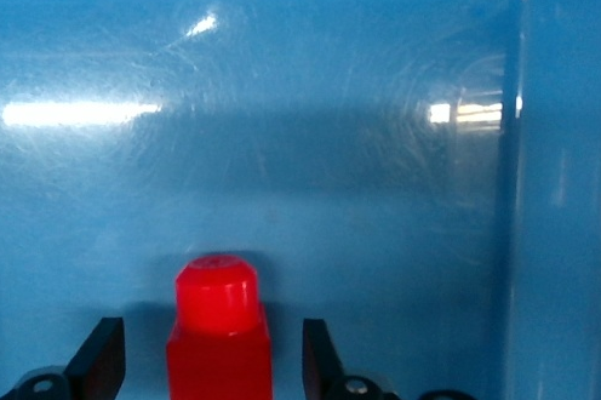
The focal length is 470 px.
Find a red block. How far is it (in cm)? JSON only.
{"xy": [219, 372], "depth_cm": 14.3}
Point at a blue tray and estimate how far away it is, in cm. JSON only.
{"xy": [215, 104], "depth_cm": 16.1}
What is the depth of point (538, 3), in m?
0.153
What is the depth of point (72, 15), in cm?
15.6
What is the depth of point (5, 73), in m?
0.158
